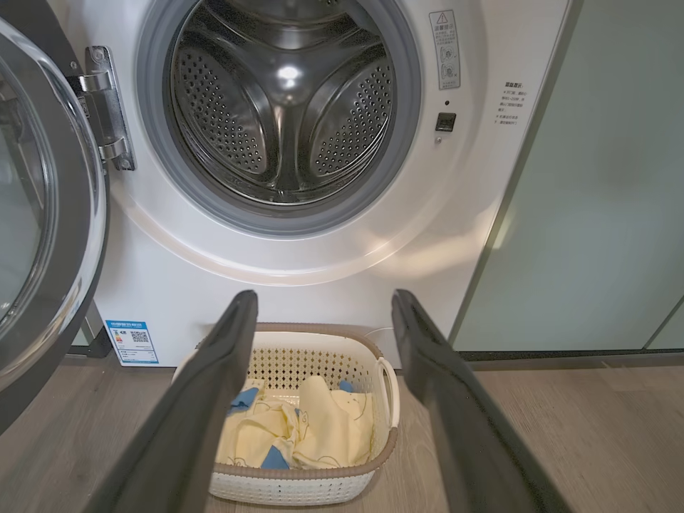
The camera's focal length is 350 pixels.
* **estimated depth of the matt grey seal located at [152, 143]:** 41.2 cm
* **distance the matt grey seal located at [152, 143] to the point at [568, 120]:** 50.6 cm
* **the polished metal hinge located at [110, 106] camera distance:** 37.9 cm
* **point-to-point distance the polished metal hinge located at [110, 106]–the point at [620, 87]:** 59.4 cm
* **camera-to-point at [68, 24] distance:** 32.7 cm
* **the point at [469, 268] camera range:** 54.5 cm
* **the point at [31, 266] distance to camera:** 31.6 cm
* **sensor-to-point at [620, 87] distance:** 40.4 cm
